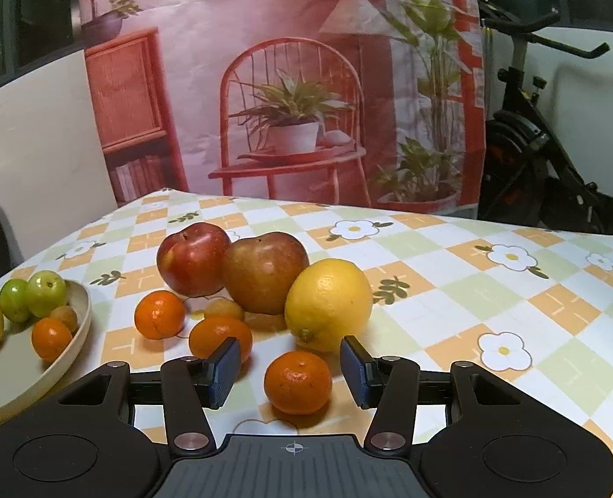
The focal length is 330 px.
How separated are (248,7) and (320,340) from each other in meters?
0.872

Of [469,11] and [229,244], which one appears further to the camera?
[469,11]

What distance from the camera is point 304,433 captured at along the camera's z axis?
6.19 inches

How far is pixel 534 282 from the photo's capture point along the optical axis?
25.2cm

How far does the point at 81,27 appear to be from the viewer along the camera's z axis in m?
0.576

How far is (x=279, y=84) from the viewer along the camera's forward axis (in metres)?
0.818

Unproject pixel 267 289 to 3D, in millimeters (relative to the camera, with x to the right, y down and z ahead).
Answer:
(-27, 27, 227)

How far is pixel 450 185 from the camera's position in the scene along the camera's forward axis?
1103 mm

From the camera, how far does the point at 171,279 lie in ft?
0.842

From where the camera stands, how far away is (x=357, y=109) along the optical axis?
91.1cm

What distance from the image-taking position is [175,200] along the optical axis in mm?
574

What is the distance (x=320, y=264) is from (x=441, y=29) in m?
1.070

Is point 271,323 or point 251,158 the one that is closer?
point 271,323

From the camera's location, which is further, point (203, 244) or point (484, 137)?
point (484, 137)

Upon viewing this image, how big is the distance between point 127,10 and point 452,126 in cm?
105.2

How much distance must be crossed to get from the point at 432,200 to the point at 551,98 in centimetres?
74.8

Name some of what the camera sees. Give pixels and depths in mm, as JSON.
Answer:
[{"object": "plate", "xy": [69, 351], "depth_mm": 186}]

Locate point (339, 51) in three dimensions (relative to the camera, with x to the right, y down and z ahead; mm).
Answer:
(97, -554, 819)
